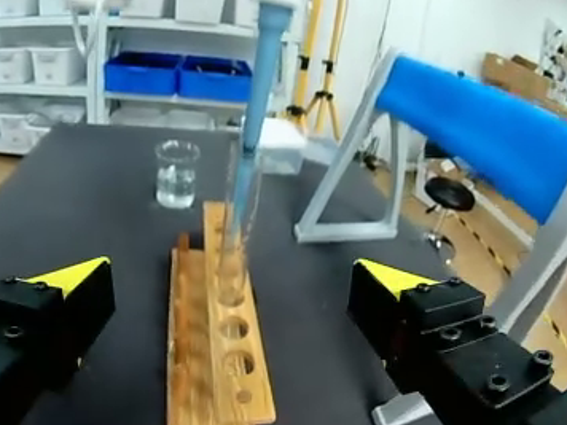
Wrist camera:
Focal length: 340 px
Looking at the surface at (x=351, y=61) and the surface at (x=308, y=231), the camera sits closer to the surface at (x=308, y=231).
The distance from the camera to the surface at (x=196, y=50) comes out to seven feet.
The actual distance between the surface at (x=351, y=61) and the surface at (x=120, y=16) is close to six feet.
